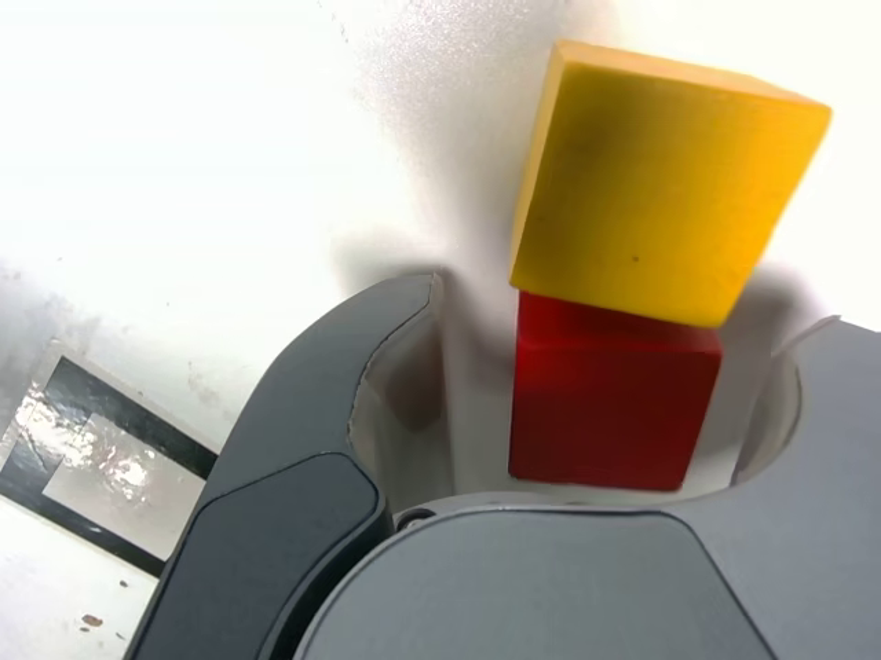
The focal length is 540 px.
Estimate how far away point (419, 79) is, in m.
0.121
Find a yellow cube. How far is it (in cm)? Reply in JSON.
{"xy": [661, 184], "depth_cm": 8.5}
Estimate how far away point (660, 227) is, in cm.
8.8
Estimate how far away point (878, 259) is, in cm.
12.7
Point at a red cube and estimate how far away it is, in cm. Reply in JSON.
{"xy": [614, 398], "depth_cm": 10.9}
